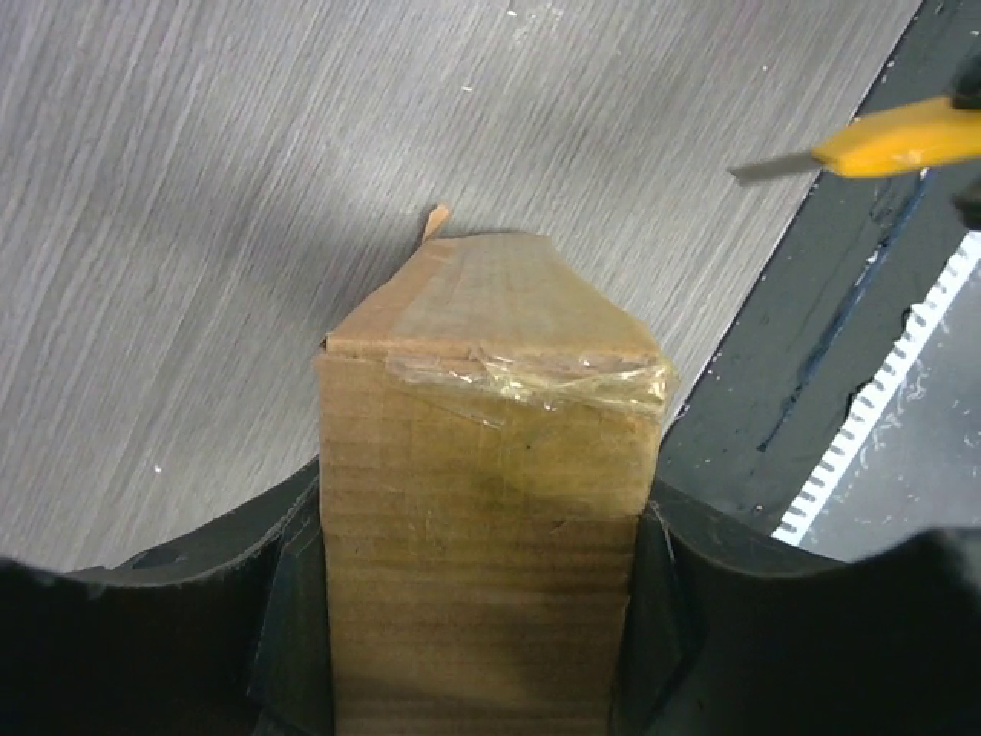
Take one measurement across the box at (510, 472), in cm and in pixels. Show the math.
Actual size ≈ 4.9 cm
Edge pixels: (321, 472), (652, 472)
Size in the image = 652 - 321 = 331 px
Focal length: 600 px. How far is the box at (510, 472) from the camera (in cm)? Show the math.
Depth = focal length × actual size / size in the image = 600 × 4.9 / 331 = 8.9 cm
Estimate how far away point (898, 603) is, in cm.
3.8
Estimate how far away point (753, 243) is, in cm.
30.2
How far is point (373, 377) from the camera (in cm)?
8.5
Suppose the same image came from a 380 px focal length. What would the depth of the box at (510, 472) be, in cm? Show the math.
Depth = focal length × actual size / size in the image = 380 × 4.9 / 331 = 5.6 cm
